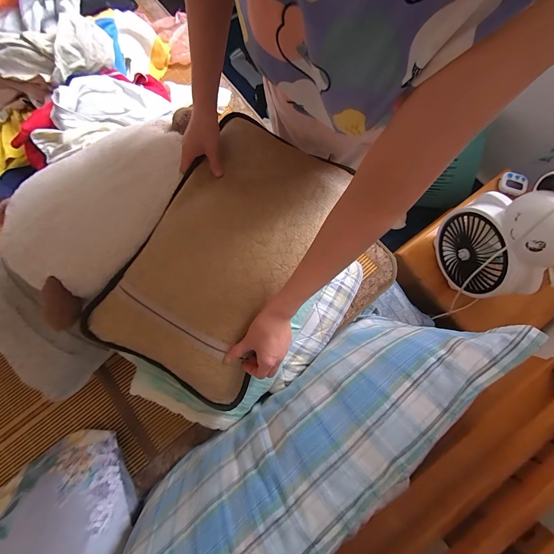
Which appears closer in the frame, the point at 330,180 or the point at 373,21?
the point at 373,21

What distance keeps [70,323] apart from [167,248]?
21.7 centimetres

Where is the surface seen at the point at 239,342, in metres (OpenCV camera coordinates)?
(-0.059, 0.102, 0.433)

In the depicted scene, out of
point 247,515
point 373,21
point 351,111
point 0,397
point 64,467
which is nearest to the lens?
point 373,21

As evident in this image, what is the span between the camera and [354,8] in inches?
8.10

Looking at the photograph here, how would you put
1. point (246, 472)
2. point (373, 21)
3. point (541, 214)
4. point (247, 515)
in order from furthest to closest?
1. point (541, 214)
2. point (246, 472)
3. point (247, 515)
4. point (373, 21)

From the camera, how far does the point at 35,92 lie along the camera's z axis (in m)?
0.707

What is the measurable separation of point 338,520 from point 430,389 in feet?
0.604

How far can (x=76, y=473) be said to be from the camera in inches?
21.19

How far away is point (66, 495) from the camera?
0.516 meters

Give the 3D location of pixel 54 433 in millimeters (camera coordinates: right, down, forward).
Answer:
(-512, 360, 645)

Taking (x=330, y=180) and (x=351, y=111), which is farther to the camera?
(x=330, y=180)

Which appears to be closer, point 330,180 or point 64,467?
point 330,180

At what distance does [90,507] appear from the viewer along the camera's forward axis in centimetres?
51.0

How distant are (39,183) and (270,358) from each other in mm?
498

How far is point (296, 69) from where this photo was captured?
0.309 m

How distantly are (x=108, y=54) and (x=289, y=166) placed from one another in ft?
2.103

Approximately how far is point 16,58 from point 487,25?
1.018 metres

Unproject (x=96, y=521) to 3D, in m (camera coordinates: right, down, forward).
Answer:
(-0.321, 0.434, 0.499)

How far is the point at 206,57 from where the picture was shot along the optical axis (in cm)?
40.2

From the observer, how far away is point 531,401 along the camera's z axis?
0.385 meters

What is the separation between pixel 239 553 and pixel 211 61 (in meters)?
0.654

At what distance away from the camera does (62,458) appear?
561mm
